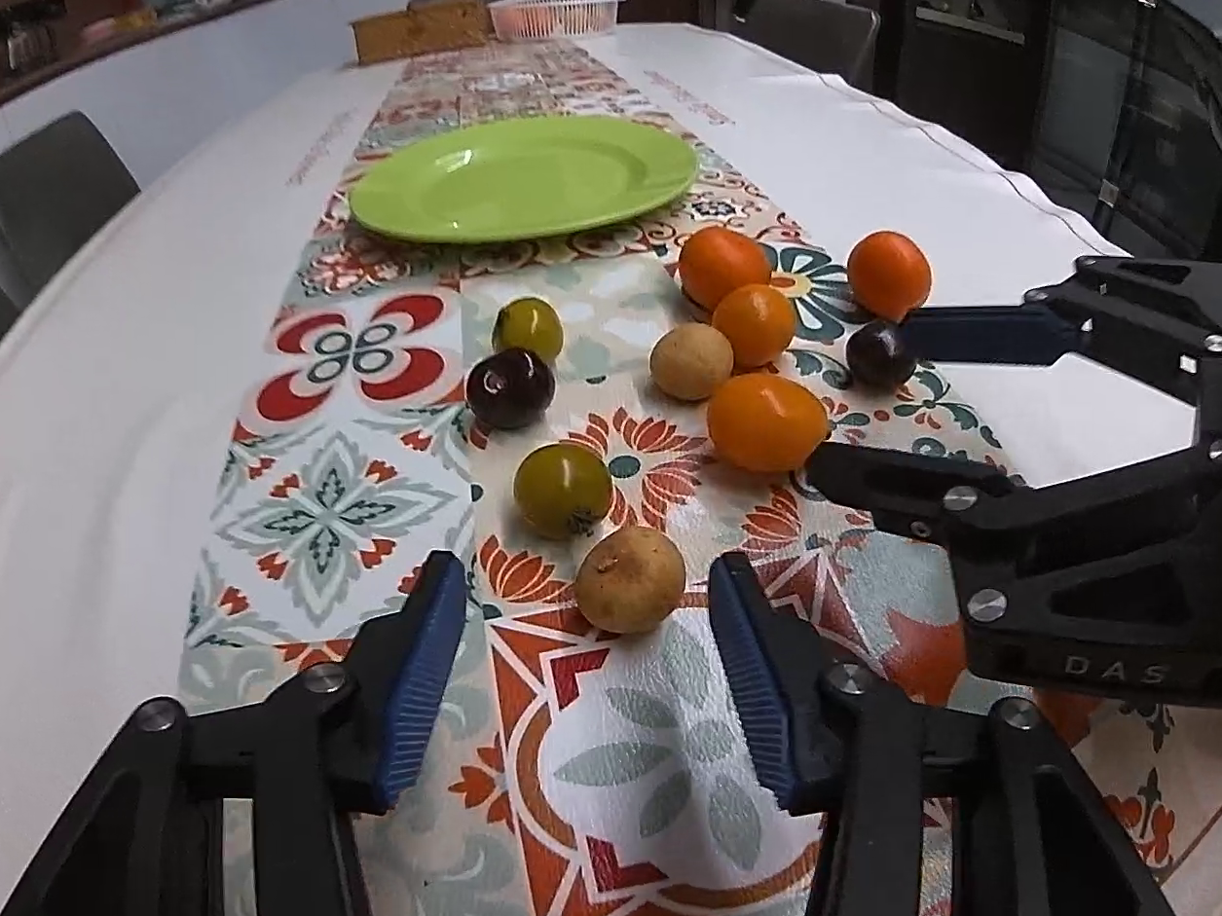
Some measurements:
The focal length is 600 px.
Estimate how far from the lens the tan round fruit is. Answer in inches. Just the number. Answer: 5.4
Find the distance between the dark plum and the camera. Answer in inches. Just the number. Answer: 7.9
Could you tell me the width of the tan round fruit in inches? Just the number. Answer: 1.1
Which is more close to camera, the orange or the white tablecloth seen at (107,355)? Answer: orange
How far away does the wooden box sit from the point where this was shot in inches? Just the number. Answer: 36.3
